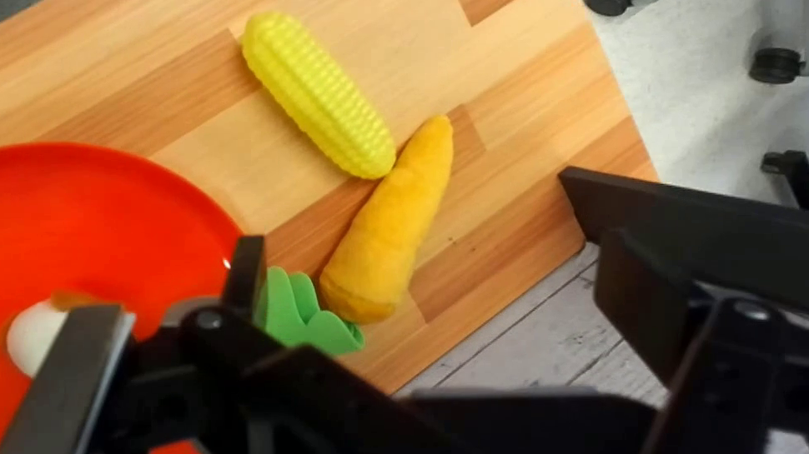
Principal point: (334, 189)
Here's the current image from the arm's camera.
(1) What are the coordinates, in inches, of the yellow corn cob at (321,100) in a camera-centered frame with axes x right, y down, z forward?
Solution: [-0.2, -1.5, 10.2]
